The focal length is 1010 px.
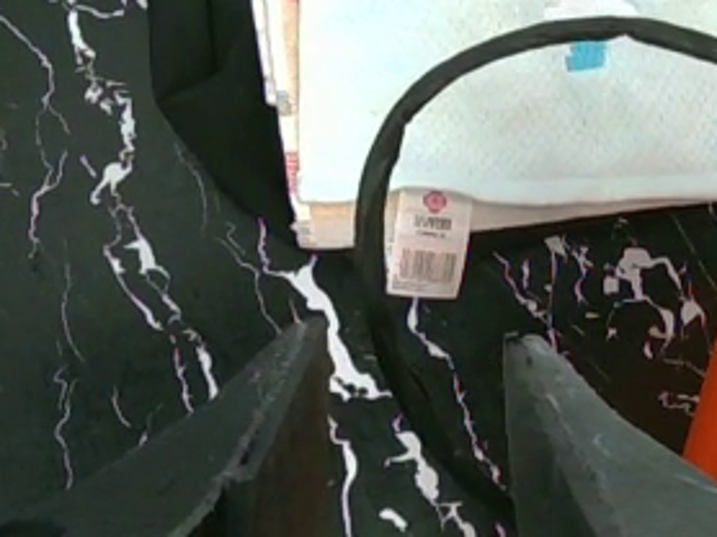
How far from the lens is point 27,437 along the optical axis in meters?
0.422

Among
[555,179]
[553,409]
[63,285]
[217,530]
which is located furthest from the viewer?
[63,285]

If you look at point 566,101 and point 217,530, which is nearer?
point 217,530

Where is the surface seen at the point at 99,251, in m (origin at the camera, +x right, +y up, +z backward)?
(-0.110, 0.007, -0.437)

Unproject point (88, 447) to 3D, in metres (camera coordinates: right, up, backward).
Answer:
(-0.108, -0.072, -0.419)

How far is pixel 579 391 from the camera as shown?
11.5 centimetres

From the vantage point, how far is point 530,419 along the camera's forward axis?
12.9 cm

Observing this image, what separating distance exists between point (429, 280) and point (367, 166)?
0.053 metres

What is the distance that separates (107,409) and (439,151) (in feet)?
0.563

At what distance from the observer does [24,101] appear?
45.6cm

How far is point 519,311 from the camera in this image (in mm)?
415

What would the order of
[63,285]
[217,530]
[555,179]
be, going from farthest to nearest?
[63,285] > [555,179] > [217,530]

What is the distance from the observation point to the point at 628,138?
40.5cm

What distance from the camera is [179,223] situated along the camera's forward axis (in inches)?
17.20

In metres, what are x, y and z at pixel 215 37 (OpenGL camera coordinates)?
(-0.060, 0.099, -0.430)

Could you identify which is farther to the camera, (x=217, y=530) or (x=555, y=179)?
(x=555, y=179)

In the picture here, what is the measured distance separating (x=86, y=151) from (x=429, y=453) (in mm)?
198

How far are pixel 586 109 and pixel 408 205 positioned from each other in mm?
84

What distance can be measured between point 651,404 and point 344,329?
0.422 feet

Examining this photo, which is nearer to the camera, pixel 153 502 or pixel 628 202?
pixel 153 502

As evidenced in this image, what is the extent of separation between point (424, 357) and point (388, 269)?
3.9cm

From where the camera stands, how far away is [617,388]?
40.4cm

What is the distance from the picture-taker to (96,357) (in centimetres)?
42.7
